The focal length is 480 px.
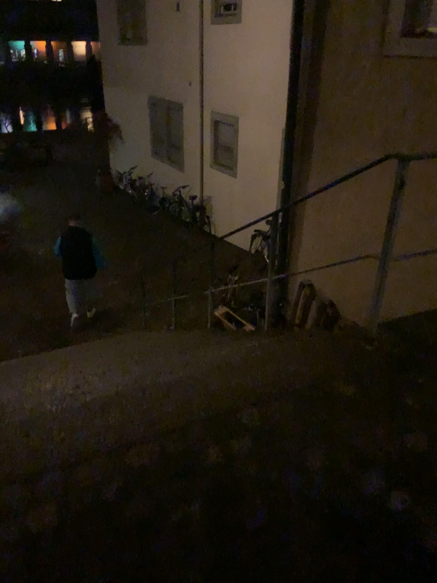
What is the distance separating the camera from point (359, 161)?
4.05 m

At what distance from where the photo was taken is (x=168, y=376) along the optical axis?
2.15 metres

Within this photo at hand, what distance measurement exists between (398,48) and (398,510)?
129 inches

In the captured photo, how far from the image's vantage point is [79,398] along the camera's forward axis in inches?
76.6

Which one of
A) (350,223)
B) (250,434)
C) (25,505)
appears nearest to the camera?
(25,505)

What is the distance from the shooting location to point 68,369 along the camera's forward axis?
3.67m

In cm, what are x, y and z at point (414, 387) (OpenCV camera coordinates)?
(82, 43, 200)

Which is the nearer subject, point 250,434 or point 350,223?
point 250,434

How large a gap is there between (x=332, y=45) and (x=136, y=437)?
374cm

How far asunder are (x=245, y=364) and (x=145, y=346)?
1.59 m

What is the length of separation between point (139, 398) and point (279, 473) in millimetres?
641

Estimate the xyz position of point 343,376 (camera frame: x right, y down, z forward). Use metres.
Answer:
(0.55, 0.39, 2.09)

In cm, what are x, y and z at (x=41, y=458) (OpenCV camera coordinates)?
(-60, 59, 164)

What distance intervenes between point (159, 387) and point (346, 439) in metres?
0.76

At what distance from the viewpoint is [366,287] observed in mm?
4270

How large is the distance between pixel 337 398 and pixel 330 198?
9.58 ft

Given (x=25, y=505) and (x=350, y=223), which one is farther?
(x=350, y=223)

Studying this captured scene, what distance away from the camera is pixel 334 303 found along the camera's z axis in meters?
4.75

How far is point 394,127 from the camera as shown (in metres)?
3.68

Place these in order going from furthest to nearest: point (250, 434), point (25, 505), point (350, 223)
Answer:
point (350, 223) → point (250, 434) → point (25, 505)

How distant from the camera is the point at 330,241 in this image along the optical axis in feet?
15.3

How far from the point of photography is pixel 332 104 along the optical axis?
422 centimetres
